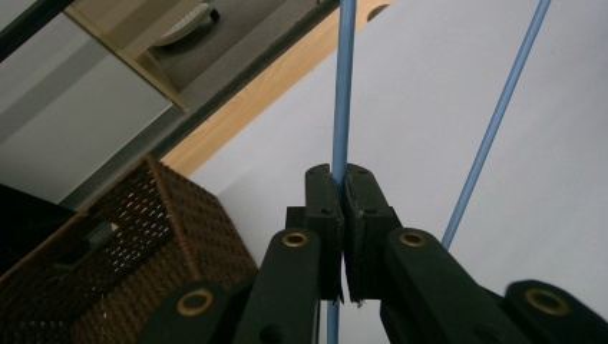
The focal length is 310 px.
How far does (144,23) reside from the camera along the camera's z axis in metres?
1.21

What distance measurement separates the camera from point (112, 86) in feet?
4.06

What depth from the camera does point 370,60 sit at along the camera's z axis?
0.42 m

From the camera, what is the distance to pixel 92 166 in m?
1.37

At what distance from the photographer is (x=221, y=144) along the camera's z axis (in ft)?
1.58

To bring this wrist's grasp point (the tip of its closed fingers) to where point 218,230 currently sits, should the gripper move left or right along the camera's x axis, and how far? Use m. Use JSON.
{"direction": "left", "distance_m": 0.101}

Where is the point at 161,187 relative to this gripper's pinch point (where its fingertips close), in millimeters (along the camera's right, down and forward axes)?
(-145, 7, 179)

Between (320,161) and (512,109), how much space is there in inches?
8.40

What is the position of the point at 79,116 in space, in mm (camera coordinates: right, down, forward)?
(-895, -221, 1229)

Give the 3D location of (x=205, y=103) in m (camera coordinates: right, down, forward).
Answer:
(-0.459, -0.318, 1.446)

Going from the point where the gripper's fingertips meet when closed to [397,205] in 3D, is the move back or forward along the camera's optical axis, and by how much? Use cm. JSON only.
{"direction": "forward", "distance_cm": 21.2}

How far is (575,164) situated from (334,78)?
28.2 centimetres

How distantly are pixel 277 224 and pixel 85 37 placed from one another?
1182 mm

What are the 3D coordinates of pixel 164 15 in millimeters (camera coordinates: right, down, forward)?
(-558, -626, 1228)

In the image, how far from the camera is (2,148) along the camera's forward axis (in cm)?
113.7

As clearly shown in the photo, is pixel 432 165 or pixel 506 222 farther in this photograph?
pixel 432 165

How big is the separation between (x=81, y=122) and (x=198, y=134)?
1036 millimetres

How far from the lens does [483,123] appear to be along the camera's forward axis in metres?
0.33

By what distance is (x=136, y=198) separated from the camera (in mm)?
349

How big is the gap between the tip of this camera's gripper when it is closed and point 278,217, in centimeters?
26.5

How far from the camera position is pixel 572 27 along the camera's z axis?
1.100 feet

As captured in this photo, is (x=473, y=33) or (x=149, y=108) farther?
(x=149, y=108)

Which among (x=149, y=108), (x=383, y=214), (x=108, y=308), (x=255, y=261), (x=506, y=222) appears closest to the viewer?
(x=383, y=214)

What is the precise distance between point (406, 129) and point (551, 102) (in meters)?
0.14

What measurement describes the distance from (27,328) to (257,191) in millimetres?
311

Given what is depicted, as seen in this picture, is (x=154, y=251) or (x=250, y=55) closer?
(x=154, y=251)

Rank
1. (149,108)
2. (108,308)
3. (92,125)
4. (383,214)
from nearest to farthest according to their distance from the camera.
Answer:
(383,214), (108,308), (92,125), (149,108)
